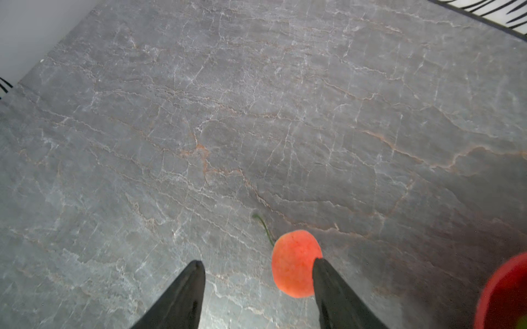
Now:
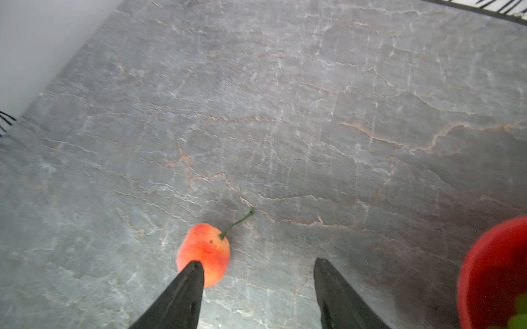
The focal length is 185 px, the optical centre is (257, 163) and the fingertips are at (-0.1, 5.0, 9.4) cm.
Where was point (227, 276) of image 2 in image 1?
[240, 273]
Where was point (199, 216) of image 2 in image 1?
[213, 210]
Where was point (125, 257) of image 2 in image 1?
[135, 245]
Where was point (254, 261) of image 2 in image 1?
[267, 261]
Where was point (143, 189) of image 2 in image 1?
[155, 177]
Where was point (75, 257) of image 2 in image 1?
[80, 240]
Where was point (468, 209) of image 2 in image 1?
[479, 230]
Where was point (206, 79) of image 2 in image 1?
[226, 67]
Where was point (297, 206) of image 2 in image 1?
[314, 211]
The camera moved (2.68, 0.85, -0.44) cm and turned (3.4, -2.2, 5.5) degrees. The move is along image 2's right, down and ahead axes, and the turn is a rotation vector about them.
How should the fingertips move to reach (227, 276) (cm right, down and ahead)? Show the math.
Match in image 1: (240, 273)
Lens distortion: small
Corrected for the turn = (240, 273) rotated by (-3.4, 2.2, -5.5) degrees = (258, 289)
Shift in x = 258 - 227 = 31 px
Pixels from centre = 258 - 257 = 1 px
Depth = (focal length * move right - pixels from centre * move ahead) / shift = (185 * 2.68 - 1 * (-0.44)) / 31 = (495.8 - (-0.44)) / 31 = 496.24 / 31 = 16.0 cm
Right of the camera ~ -2.6 cm
Down from the camera ~ 9.1 cm
Offset = (right, down, depth) - fingertips = (-2.6, 9.1, 16.0) - (-0.1, 5.0, 9.4) = (-2.5, 4.1, 6.6) cm
Would closing now pinch that exact spot? no
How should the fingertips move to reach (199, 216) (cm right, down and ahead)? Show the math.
Match in image 1: (213, 210)
Lens distortion: small
Corrected for the turn = (213, 210) rotated by (-3.4, 2.2, -5.5) degrees = (225, 225)
Shift in x = 225 - 199 = 26 px
Pixels from centre = 225 - 257 = -32 px
Depth = (focal length * move right - pixels from centre * move ahead) / shift = (185 * 2.68 - (-32) * (-0.44)) / 26 = (495.8 - 14.08) / 26 = 481.72 / 26 = 18.5 cm
Right of the camera ~ -5.8 cm
Down from the camera ~ 4.9 cm
Offset = (right, down, depth) - fingertips = (-5.8, 4.9, 18.5) - (-0.1, 5.0, 9.4) = (-5.7, -0.1, 9.1) cm
Would closing now pinch that exact spot? no
